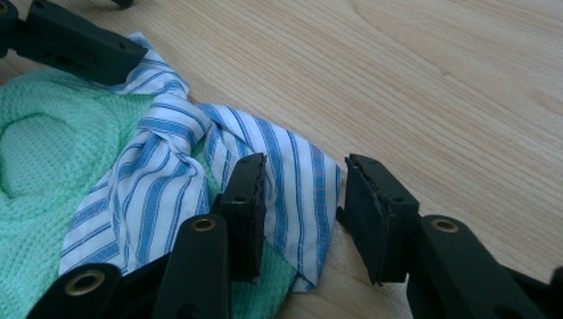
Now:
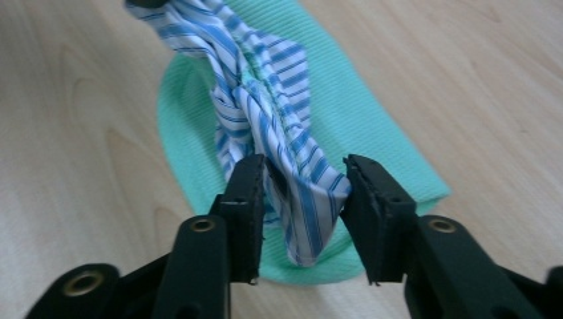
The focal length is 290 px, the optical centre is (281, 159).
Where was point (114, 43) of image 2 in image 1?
out of view
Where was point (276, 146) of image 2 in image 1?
moved
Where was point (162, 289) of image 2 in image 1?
on the gripper
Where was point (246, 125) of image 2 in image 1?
moved
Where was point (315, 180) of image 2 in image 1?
moved
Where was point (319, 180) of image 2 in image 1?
moved
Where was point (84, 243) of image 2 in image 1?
out of view
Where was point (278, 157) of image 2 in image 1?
moved
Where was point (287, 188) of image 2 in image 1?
moved
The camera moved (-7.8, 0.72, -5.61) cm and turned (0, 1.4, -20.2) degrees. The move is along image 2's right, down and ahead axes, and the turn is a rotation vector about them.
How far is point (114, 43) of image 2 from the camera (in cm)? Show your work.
In image 1: out of view, so can't triangulate
Estimated depth ≈ 19.0 cm
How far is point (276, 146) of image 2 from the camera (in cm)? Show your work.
In image 1: it moved, so can't triangulate
Estimated depth ≈ 9.4 cm
